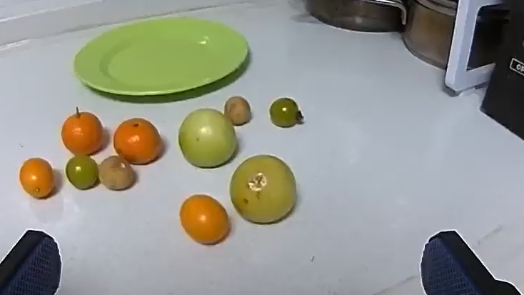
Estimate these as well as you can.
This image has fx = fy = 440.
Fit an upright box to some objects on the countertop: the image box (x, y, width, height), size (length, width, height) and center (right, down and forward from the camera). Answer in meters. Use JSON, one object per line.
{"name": "orange fruit", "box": [179, 194, 51, 51], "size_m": [0.031, 0.022, 0.029], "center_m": [-0.039, 0.055, 0.304]}
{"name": "green round fruit", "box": [230, 155, 66, 69], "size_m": [0.044, 0.030, 0.046], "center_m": [0.001, 0.036, 0.316]}

